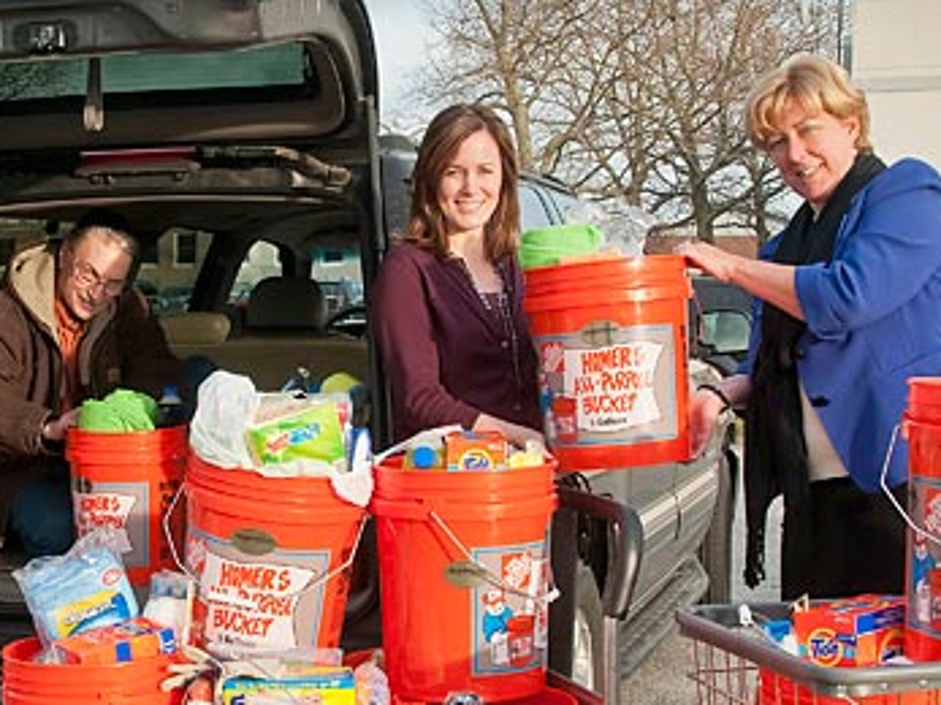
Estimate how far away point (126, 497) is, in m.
4.023
